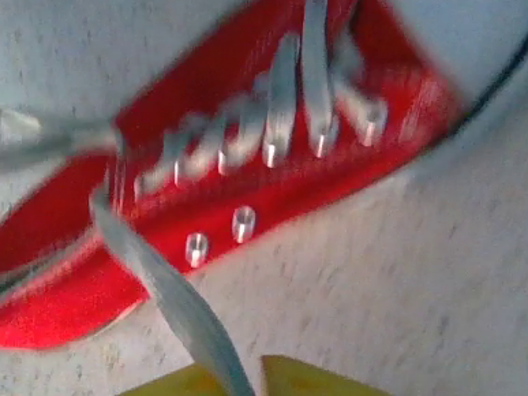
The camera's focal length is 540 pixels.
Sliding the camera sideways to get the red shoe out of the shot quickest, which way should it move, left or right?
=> left
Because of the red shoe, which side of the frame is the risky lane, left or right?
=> right
